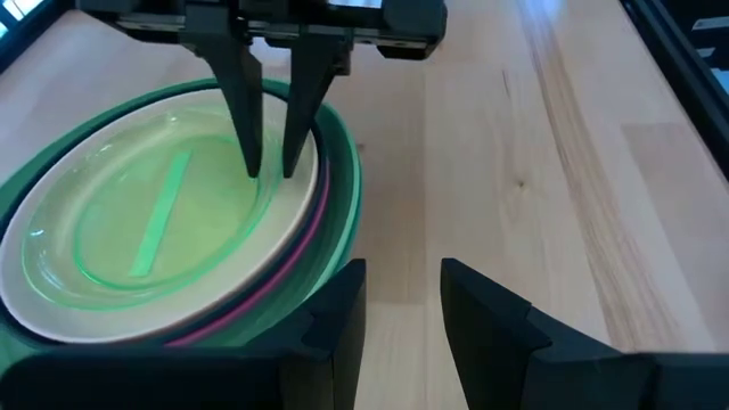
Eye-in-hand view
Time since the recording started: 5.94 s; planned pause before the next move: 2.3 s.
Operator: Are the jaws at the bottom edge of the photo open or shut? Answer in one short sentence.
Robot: The jaws are open, with a gap between them.
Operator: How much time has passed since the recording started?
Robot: 5.94 s
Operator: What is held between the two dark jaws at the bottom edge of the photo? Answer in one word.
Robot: Nothing
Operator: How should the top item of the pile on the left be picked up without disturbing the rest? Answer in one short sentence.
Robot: Grip it gently by its rim and lift it straight up.
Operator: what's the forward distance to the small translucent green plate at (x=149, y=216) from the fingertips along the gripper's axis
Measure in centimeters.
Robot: About 12.7 cm
